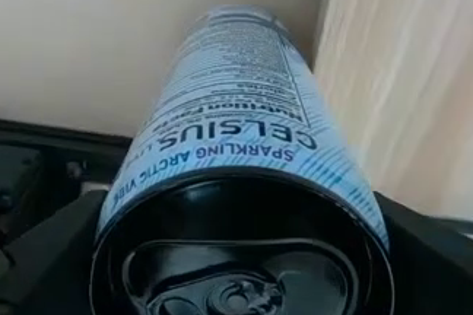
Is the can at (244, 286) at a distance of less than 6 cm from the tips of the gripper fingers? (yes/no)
yes

